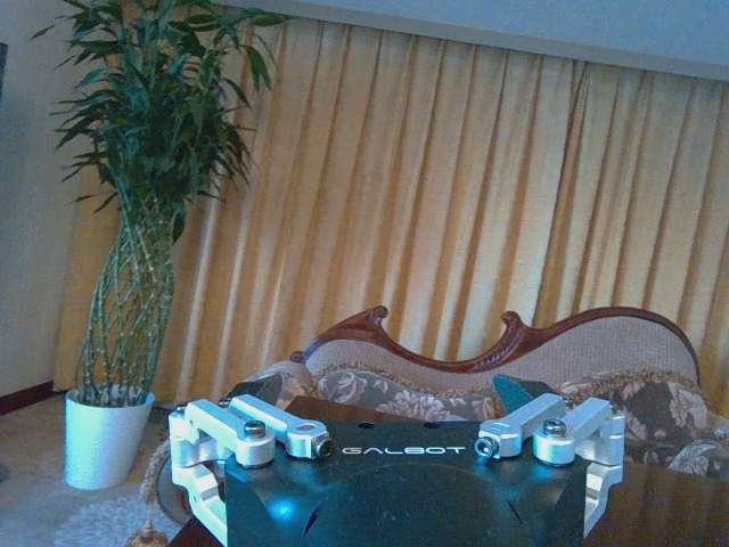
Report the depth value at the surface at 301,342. I'd say 2505 mm.
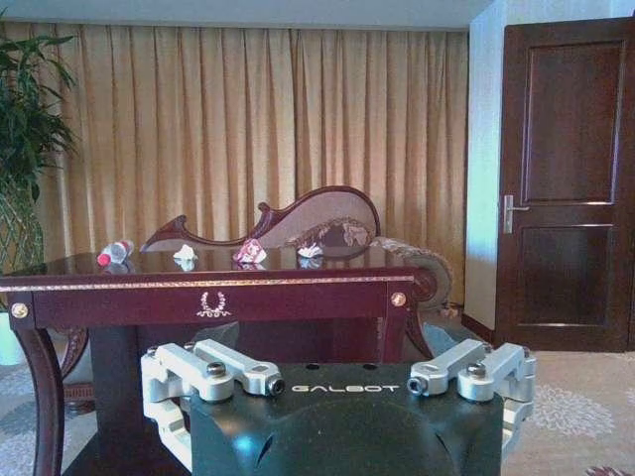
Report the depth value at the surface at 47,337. I'd say 1154 mm.
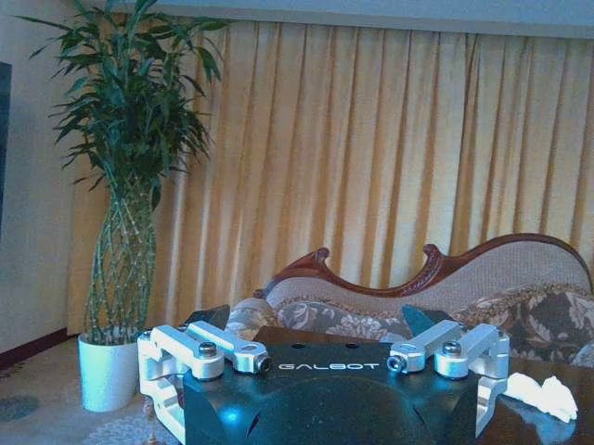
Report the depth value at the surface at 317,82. I'd say 2467 mm.
